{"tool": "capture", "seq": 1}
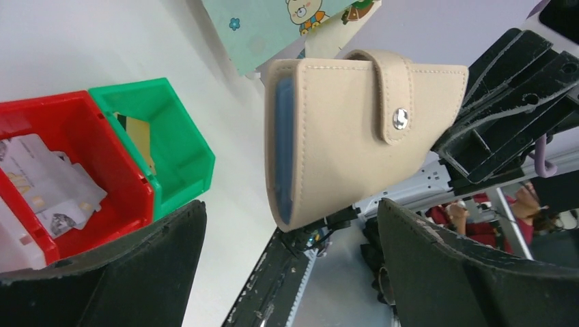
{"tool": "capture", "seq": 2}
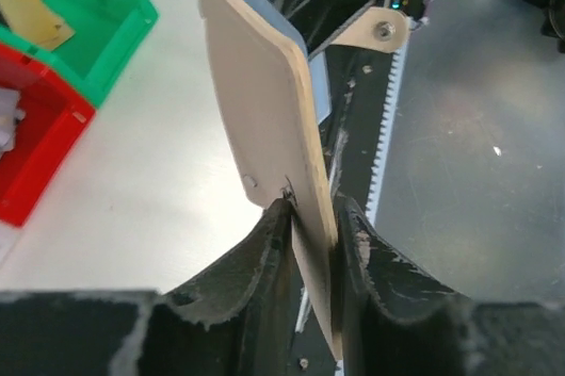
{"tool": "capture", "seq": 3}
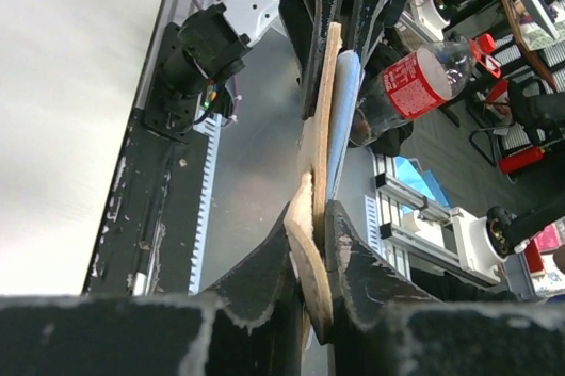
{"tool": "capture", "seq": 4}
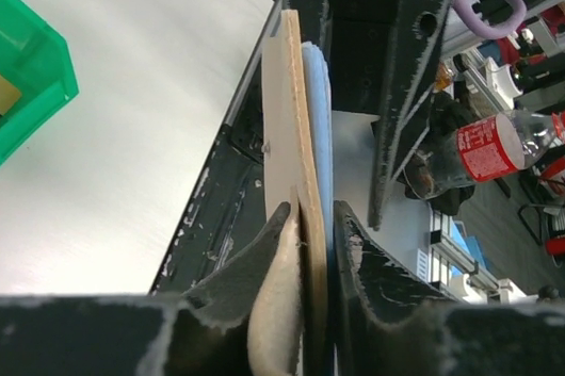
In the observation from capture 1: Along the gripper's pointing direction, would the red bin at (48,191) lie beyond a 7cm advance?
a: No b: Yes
b
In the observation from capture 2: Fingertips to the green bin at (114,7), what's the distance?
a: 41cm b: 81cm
a
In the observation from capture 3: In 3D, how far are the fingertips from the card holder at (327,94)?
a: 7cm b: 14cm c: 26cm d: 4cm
d
